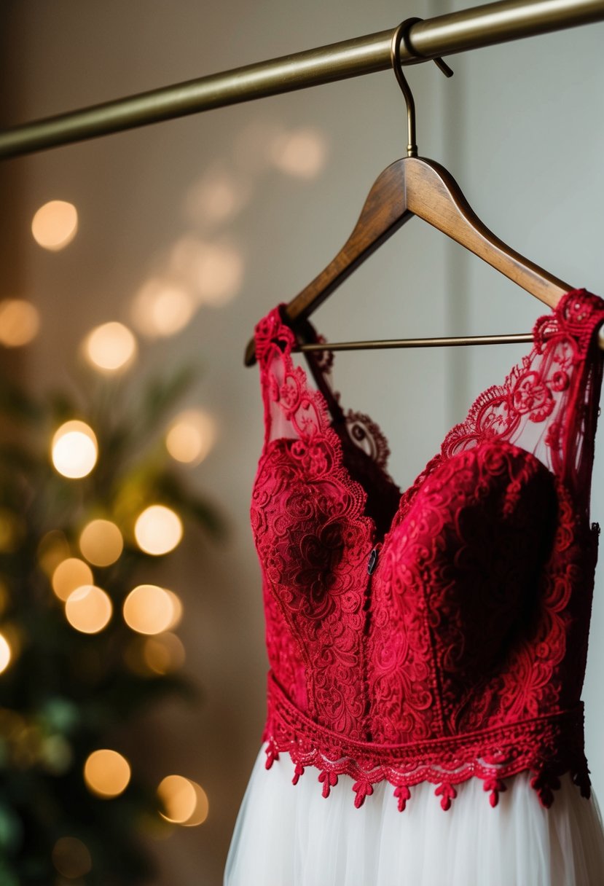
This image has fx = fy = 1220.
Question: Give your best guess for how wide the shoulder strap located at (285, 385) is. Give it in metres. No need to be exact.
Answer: Roughly 0.05 metres.

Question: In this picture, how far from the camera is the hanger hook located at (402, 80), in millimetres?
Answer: I'd estimate 1151 millimetres.

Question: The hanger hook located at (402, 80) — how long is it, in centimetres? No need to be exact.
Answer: Somewhere around 13 centimetres.

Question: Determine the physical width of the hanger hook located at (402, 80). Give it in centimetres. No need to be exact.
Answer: That'd be about 5 centimetres.

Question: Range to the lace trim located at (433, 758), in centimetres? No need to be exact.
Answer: About 118 centimetres from the camera.

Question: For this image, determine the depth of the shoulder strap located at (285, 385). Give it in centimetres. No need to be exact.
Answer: The shoulder strap located at (285, 385) sits about 133 centimetres away.

